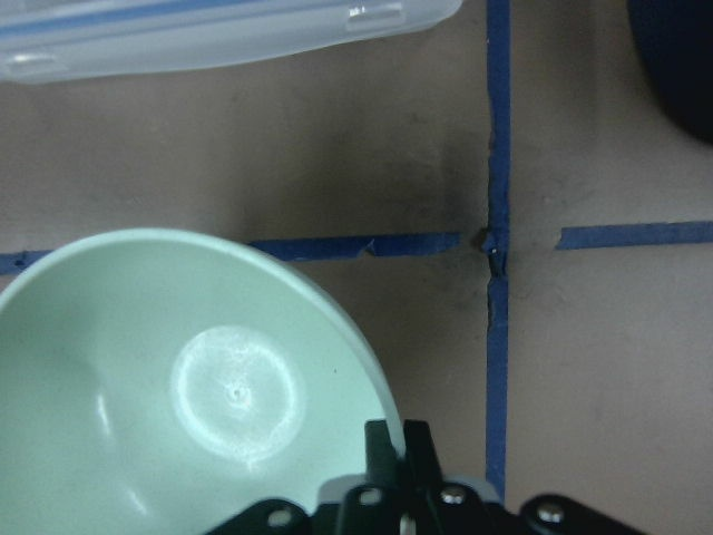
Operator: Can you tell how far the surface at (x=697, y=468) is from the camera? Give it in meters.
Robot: 0.257 metres
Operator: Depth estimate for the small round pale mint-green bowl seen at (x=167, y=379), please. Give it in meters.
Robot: 0.199 metres
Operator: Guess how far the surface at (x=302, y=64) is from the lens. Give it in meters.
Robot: 0.218 metres
